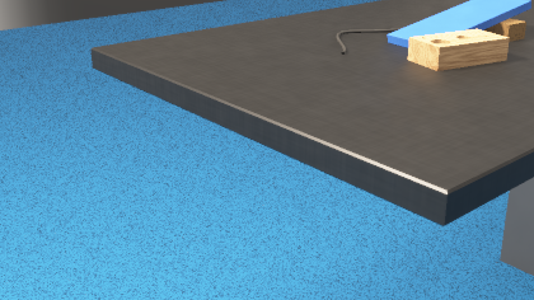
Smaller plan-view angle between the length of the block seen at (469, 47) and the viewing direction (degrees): 64 deg
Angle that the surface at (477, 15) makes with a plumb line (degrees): 80 deg
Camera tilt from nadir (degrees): 67 deg
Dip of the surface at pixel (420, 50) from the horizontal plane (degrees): 90 deg
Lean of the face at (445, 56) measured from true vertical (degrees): 0 deg
